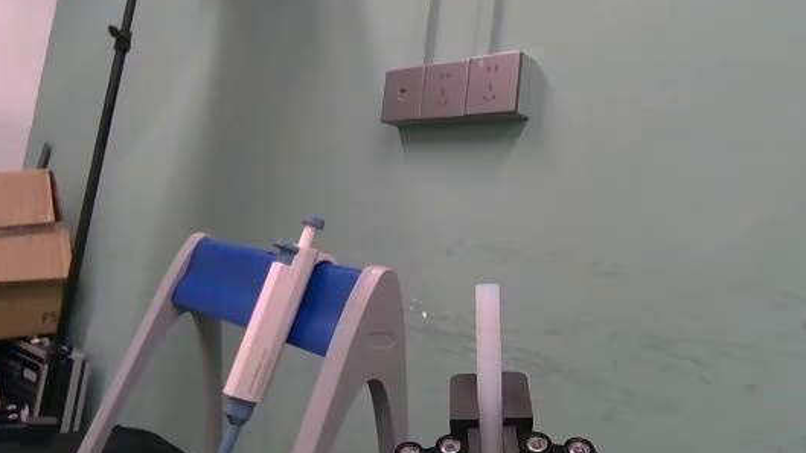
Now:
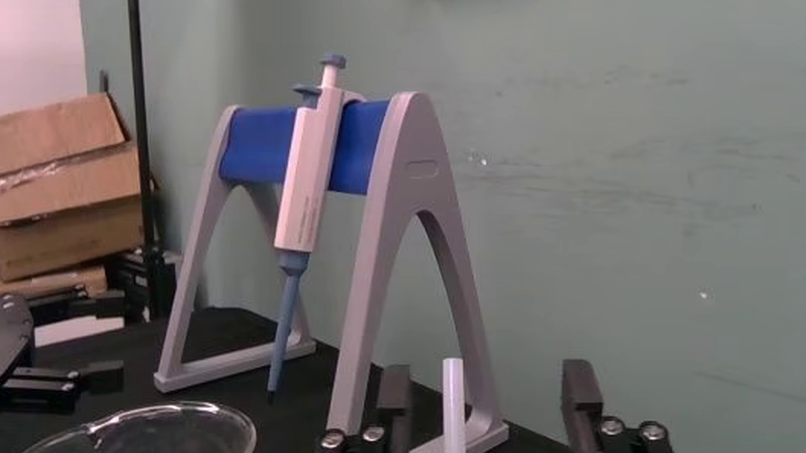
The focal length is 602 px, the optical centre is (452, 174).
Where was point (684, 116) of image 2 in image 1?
[616, 307]
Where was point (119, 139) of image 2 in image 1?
[49, 218]
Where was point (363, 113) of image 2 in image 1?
[332, 276]
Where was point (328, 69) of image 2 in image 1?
[307, 229]
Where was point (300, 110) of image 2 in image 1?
[275, 264]
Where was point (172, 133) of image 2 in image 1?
[108, 222]
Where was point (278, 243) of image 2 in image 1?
[228, 390]
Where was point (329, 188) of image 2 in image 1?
[287, 341]
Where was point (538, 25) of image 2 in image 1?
[494, 197]
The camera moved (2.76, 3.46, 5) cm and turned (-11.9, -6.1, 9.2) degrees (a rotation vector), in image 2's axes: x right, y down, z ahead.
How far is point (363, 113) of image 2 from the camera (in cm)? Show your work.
In image 1: (332, 276)
Lens distortion: small
Without the rotation = (332, 276) rotated by (11.9, 6.1, -9.2) degrees = (406, 162)
Parallax in y = 162 - 113 = 49 px
Pixels from centre = 162 - 174 = -12 px
Depth = (focal length * move down - pixels from centre * move ahead) / parallax = (602 * 3.46 - (-12) * 5) / 49 = (2082.92 - (-60)) / 49 = 2142.92 / 49 = 43.7 cm
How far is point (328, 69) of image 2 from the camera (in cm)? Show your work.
In image 1: (307, 229)
Lens distortion: small
Without the rotation = (307, 229) rotated by (11.9, 6.1, -9.2) degrees = (374, 121)
Parallax in y = 121 - 69 = 52 px
Pixels from centre = 121 - 174 = -53 px
Depth = (focal length * move down - pixels from centre * move ahead) / parallax = (602 * 3.46 - (-53) * 5) / 52 = (2082.92 - (-265)) / 52 = 2347.92 / 52 = 45.2 cm
